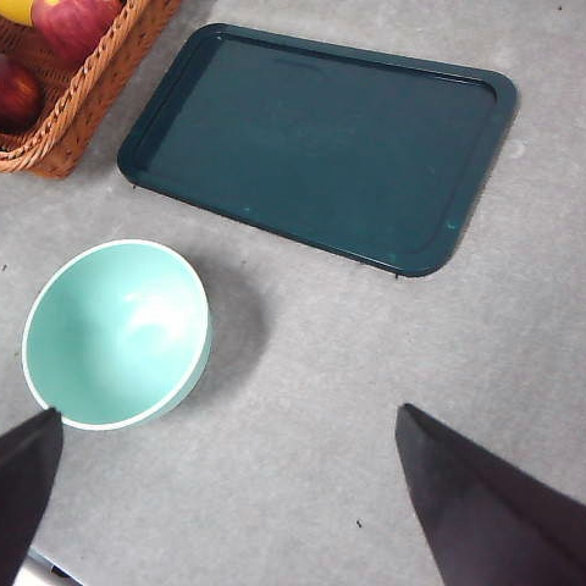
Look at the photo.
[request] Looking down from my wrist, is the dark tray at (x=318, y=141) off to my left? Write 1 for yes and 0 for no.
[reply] 0
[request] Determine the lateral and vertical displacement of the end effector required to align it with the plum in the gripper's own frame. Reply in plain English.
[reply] Needs 0.19 meters left and 0.06 meters up to point at the plum.
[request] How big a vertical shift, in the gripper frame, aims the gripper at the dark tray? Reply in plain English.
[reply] Go 0.03 meters up.
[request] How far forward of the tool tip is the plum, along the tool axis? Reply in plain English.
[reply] 0.37 meters forward.
